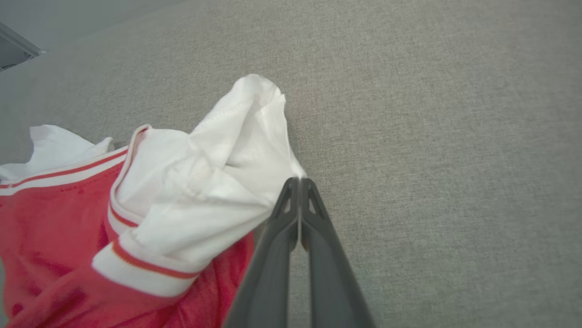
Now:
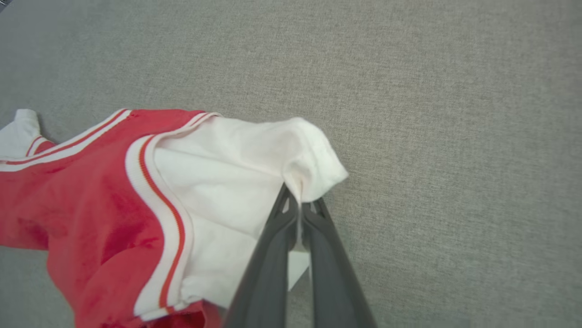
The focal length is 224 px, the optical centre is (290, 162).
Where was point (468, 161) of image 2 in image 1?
[322, 104]
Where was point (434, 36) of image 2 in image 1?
[284, 28]
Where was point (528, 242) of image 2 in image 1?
[382, 146]
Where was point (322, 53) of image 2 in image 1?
[204, 64]
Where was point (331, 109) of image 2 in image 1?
[216, 99]
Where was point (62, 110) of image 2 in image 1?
out of view
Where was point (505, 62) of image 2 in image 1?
[337, 30]
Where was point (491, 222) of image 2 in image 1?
[349, 141]
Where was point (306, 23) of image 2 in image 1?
[190, 47]
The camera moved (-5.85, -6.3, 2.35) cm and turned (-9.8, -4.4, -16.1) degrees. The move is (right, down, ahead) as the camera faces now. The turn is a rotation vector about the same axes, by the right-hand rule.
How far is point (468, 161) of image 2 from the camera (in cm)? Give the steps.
Match in image 1: (322, 104)
Lens distortion: small
With the camera's turn undone = (322, 104) rotated by (9.8, 4.4, 16.1) degrees = (364, 75)
Shift in x = 364 - 468 = -104 px
Pixels from centre = 364 - 290 = 74 px
Depth = (focal length * move right - pixels from centre * move ahead) / shift = (224 * (-5.85) - 74 * 2.35) / (-104) = (-1310.4 - 173.9) / (-104) = -1484.3 / (-104) = 14.3 cm
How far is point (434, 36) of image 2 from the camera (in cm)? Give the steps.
Match in image 1: (284, 28)
Lens distortion: small
With the camera's turn undone = (284, 28) rotated by (9.8, 4.4, 16.1) degrees = (350, -25)
Shift in x = 350 - 434 = -84 px
Pixels from centre = 350 - 290 = 60 px
Depth = (focal length * move right - pixels from centre * move ahead) / shift = (224 * (-5.85) - 60 * 2.35) / (-84) = (-1310.4 - 141) / (-84) = -1451.4 / (-84) = 17.3 cm
